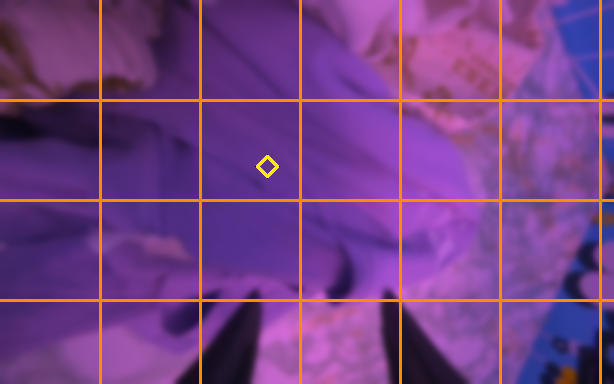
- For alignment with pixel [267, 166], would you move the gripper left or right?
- Hmm, left.
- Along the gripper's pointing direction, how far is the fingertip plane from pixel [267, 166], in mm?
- Pixel [267, 166]: 30 mm.
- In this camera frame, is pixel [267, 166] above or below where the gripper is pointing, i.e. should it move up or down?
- Up, toward pixel [267, 166].
